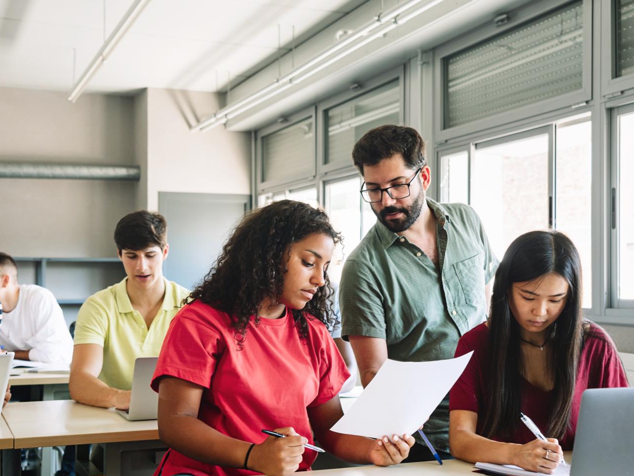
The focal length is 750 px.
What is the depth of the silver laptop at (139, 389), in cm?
253.7
